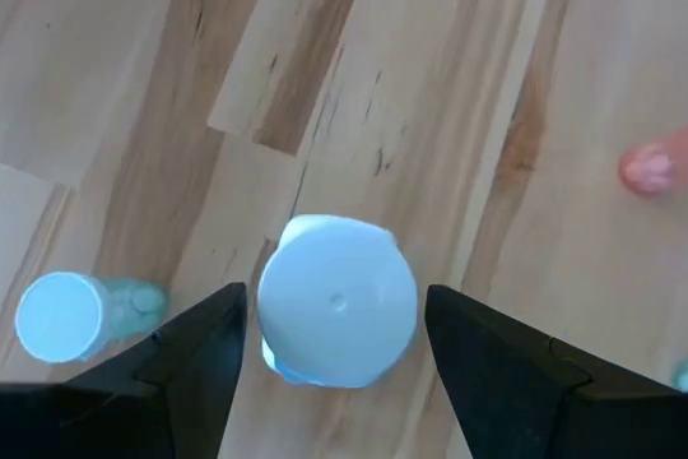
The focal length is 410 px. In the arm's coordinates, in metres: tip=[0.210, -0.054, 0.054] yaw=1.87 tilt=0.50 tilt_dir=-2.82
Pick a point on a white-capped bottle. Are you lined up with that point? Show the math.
White-capped bottle: at (335, 304)
Where the gripper would land: (345, 305)
Gap right in the picture ≈ -0.004 m
Gap up in the picture ≈ 0.000 m
Picture right, in the arm's axes = (cos(yaw), sin(yaw)) = (cos(1.87), sin(1.87)) = (-0.295, 0.956)
Picture up, in the arm's axes = (-sin(yaw), cos(yaw)) = (-0.956, -0.295)
Move = gap right * picture right + gap up * picture up = -0.004 * (-0.295, 0.956) + 0.000 * (-0.956, -0.295) = (0.001, -0.004) m
New position = tip + move = (0.210, -0.054) + (0.001, -0.004) = (0.211, -0.058) m
Length of the move = sqrt(0.001^2 + (-0.004)^2) = 0.004 m
Lined up (within 0.02 m)? 0.004 < 0.02, so yes
